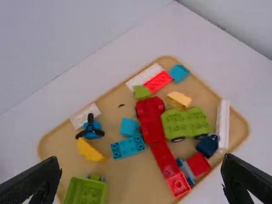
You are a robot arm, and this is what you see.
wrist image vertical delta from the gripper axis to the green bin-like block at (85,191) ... Down: 19.6 cm
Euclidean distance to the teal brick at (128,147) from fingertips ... 23.3 cm
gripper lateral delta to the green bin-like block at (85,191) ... Left: 9.7 cm
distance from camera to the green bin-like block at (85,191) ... 29.3 cm
